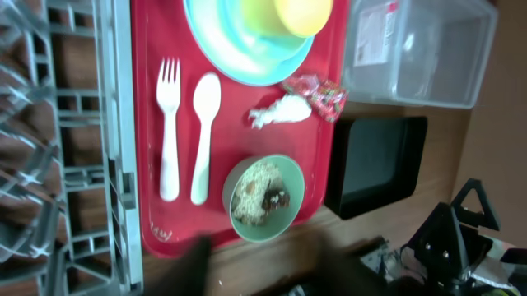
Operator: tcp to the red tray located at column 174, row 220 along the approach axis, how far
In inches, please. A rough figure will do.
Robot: Roughly 7 inches.
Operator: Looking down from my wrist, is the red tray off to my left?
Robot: Yes.
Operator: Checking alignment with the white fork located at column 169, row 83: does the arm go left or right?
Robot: Left.
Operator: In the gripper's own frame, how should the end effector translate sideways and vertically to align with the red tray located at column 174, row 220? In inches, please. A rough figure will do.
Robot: Left by 4 inches / down by 6 inches.
